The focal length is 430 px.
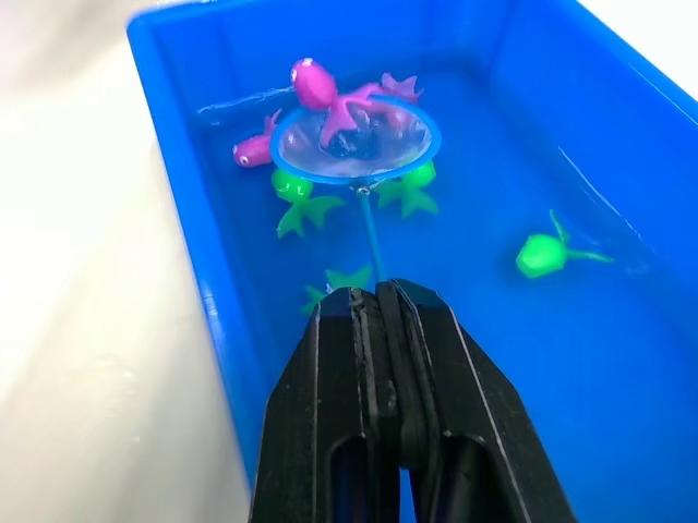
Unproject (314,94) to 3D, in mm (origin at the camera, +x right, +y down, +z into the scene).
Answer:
(-14, -72, 189)

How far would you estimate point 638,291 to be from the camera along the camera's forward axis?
0.594 ft

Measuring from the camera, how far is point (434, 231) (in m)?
0.196

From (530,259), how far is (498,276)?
0.048 ft

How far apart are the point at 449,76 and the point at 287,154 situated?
0.429ft

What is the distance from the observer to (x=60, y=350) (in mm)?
187

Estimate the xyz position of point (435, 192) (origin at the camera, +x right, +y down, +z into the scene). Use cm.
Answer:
(4.3, -3.1, 20.7)

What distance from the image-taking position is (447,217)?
7.87 inches

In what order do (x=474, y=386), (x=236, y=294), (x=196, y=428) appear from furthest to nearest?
(x=196, y=428)
(x=236, y=294)
(x=474, y=386)

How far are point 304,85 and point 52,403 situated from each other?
0.565 ft

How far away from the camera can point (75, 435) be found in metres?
0.170

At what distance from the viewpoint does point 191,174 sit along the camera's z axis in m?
0.154

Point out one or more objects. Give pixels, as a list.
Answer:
- net (354, 143)

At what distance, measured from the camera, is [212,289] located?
0.408ft

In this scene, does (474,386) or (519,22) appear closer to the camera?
(474,386)

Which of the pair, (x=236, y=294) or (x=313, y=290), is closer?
(x=236, y=294)

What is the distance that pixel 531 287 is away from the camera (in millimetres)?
182

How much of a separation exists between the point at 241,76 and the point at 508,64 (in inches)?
5.58
